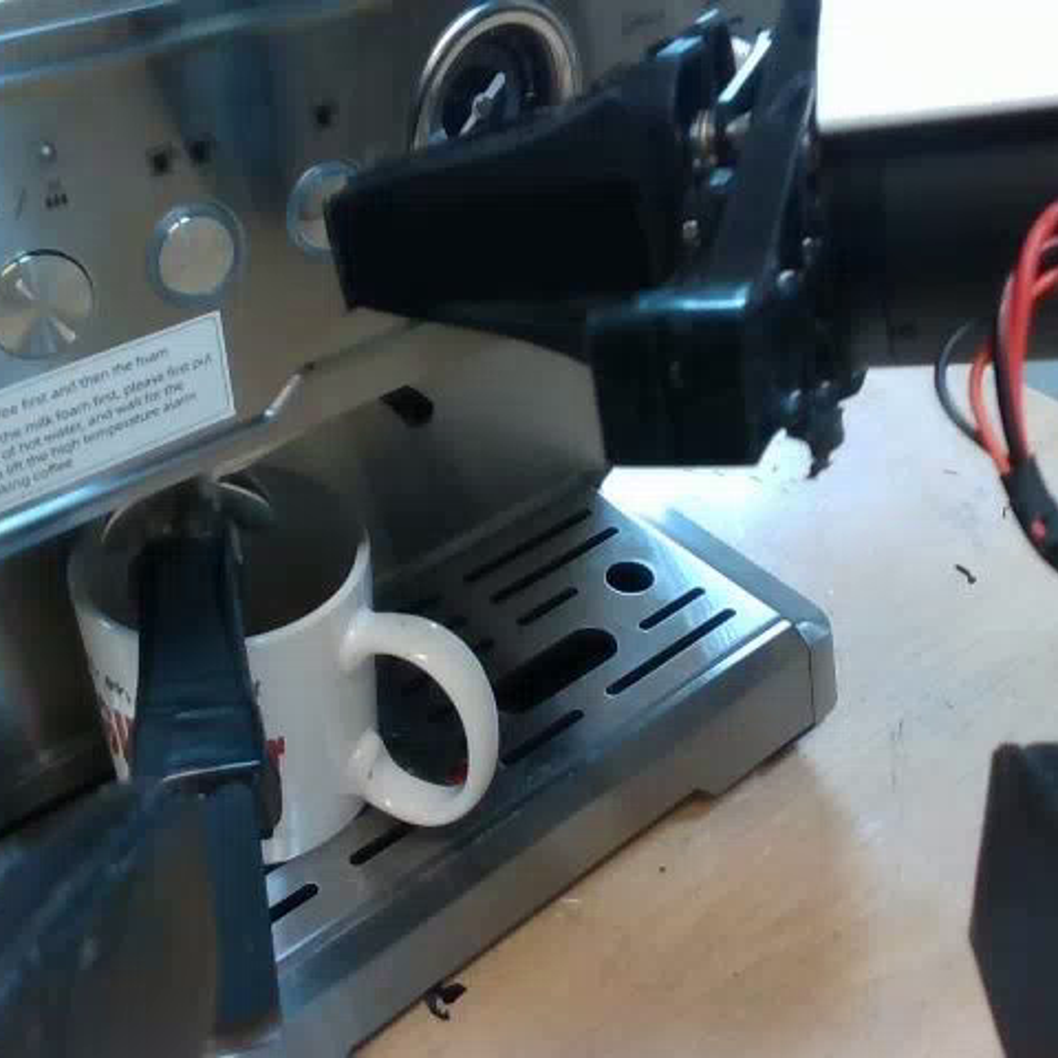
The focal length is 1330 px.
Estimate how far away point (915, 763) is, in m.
0.52
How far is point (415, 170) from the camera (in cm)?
22.7
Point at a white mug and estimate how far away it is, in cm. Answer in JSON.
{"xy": [316, 633], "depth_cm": 35.4}
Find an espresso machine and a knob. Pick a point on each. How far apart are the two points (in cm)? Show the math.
Espresso machine: at (89, 314), depth ≈ 23.5 cm
Knob: at (40, 292), depth ≈ 22.6 cm
Gap in the image plane ≈ 0.5 cm
Depth gap = 23.5 - 22.6 = 0.9 cm
Total distance = √(gap in the image plane² + depth gap²) = √(0.5² + 0.9²) = 1.0 cm
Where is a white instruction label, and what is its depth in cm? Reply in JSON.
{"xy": [12, 446], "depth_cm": 23.8}
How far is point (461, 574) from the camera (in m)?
0.51
